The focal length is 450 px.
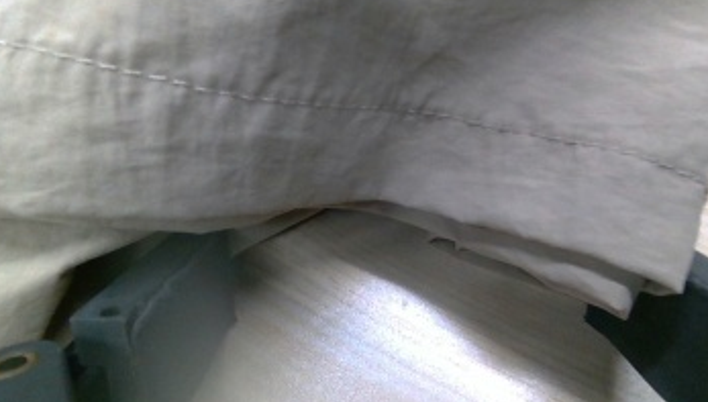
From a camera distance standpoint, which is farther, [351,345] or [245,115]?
[351,345]

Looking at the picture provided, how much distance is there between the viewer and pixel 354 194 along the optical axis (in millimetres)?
86

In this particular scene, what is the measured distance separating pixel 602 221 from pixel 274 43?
0.057m

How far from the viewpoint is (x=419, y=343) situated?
0.102 metres

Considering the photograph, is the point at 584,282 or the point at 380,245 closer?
the point at 584,282

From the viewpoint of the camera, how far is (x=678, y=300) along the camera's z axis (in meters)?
0.067

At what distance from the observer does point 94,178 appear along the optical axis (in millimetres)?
69

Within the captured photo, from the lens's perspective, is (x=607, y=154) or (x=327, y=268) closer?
(x=607, y=154)

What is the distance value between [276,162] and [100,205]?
0.092ft

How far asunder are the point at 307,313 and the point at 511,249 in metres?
0.053

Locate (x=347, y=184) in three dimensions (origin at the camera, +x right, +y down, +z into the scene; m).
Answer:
(-0.001, -0.003, 0.084)

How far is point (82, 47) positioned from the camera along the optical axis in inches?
2.52

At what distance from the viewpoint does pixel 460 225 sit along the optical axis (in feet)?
0.268

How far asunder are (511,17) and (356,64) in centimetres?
2.6

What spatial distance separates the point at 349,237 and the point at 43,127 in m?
0.064

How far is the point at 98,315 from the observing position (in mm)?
65

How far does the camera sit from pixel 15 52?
6.3 cm

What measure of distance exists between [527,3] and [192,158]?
0.193 feet

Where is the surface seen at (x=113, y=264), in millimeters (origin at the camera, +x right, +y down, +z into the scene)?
(-49, 13, 93)

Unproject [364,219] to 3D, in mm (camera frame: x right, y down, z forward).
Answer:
(2, 4, 102)

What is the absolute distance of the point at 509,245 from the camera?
7.6 centimetres
